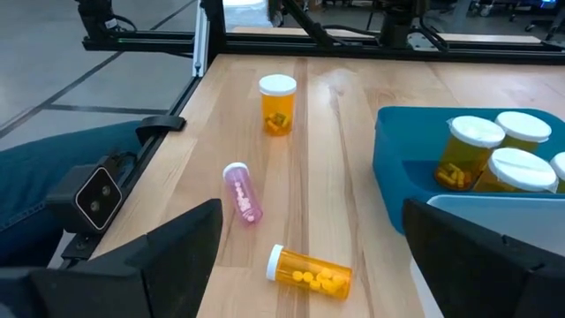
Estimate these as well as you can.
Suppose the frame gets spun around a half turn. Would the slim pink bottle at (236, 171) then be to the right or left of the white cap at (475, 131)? right
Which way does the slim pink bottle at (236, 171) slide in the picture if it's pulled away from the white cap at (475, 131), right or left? left
